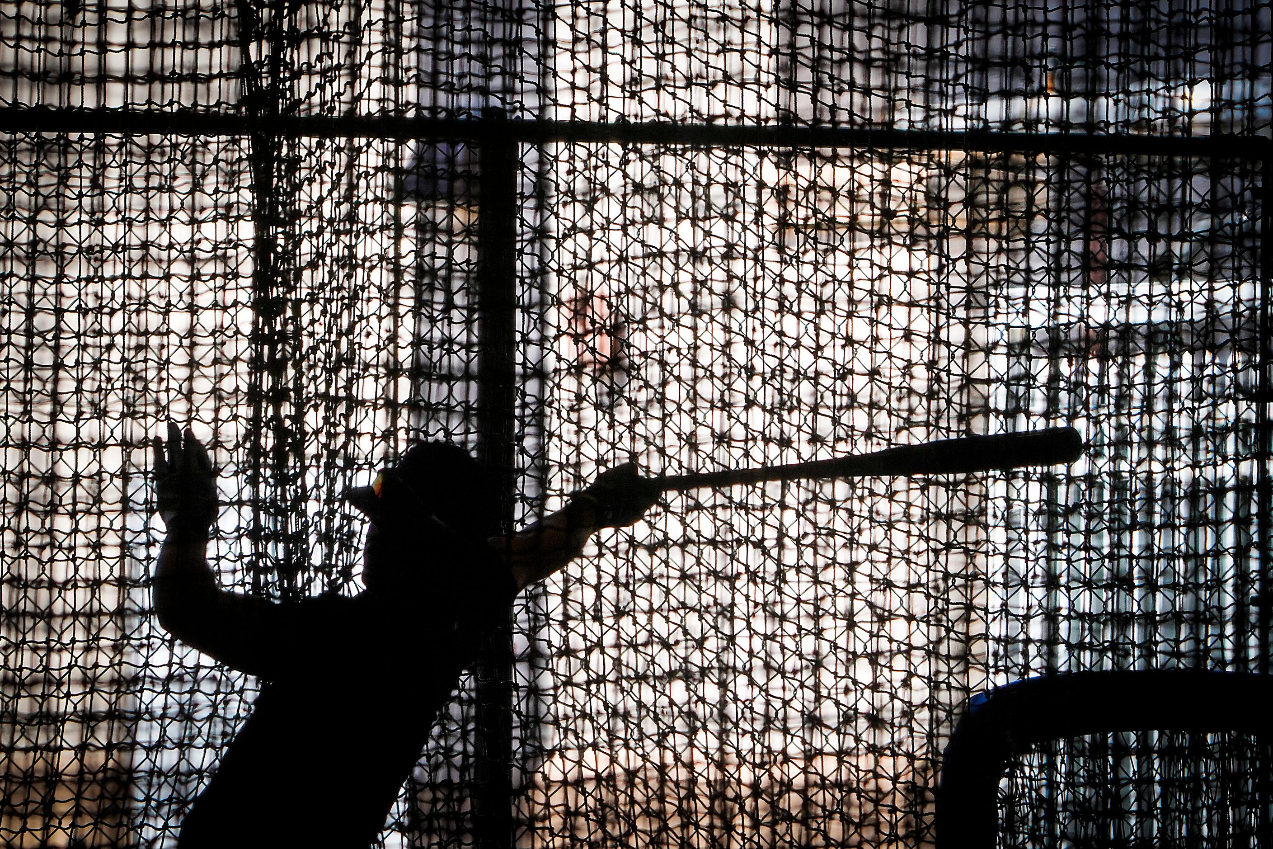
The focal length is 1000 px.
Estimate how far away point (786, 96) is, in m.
1.84
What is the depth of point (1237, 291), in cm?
185.1
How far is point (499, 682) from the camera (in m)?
1.76
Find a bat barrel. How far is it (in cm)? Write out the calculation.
Pixel: (910, 459)
Endpoints: (655, 481), (1082, 443)
Apparent size = √((1082 - 655)² + (481 - 443)²) = 429 px
True size ≈ 69.0 cm
Distance from the camera = focal length × true size / apparent size = 1000 × 69.0 / 429 = 160.8 cm
